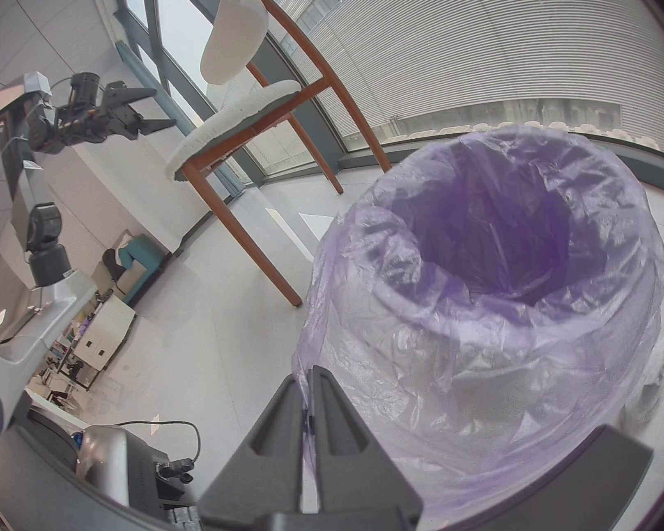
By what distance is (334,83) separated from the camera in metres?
0.39

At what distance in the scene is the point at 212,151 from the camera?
0.35 meters

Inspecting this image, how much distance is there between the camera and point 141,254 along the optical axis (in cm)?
211.6

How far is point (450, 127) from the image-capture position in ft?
2.00

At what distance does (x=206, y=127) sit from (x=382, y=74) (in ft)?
2.25

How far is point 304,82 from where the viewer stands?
0.80m

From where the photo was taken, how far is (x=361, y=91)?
2.368ft

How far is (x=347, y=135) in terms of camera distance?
0.97 metres

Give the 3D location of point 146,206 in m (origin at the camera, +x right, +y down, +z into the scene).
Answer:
(-2.308, -0.753, 2.025)

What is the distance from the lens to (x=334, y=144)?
1.00 metres

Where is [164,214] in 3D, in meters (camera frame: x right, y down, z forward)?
(-2.150, -0.672, 2.213)

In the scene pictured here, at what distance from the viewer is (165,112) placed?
1.89m

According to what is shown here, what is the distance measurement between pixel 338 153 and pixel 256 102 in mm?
781

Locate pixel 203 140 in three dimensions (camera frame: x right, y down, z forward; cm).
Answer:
(-22.0, -22.0, 29.6)
